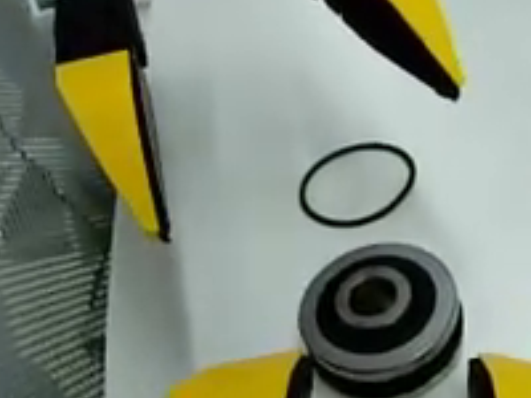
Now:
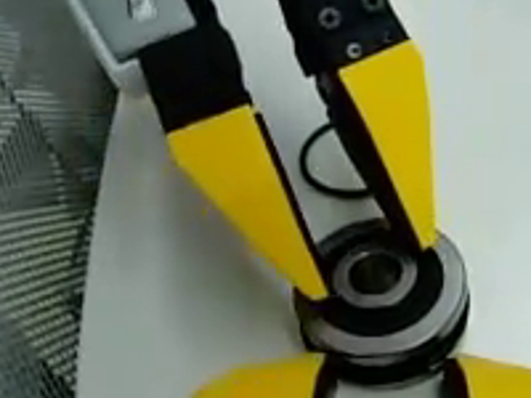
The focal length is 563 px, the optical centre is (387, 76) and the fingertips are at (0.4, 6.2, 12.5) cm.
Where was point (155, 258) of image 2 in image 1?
[172, 296]
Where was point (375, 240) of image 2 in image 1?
[372, 264]
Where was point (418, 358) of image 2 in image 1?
[419, 371]
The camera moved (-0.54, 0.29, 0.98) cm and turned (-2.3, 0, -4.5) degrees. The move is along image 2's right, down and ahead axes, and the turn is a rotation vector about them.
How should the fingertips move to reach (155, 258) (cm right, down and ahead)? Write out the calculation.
Same point in image 1: (172, 296)
Lens distortion: too large to triangulate
Estimated depth: about 16.2 cm
Right of the camera: about -7.4 cm
Down from the camera: about 5.8 cm
From the fingertips = (right, down, depth) - fingertips = (-7.4, 5.8, 16.2) - (0.4, 6.2, 12.5) = (-7.8, -0.4, 3.7) cm
Between the fingers? no
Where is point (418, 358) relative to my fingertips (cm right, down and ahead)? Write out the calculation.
Same point in image 1: (419, 371)
Lens distortion: too large to triangulate
Estimated depth: about 11.4 cm
Right of the camera: about 0.7 cm
Down from the camera: about 6.3 cm
From the fingertips = (right, down, depth) - fingertips = (0.7, 6.3, 11.4) - (0.4, 6.2, 12.5) = (0.3, 0.1, -1.1) cm
Between the fingers? yes
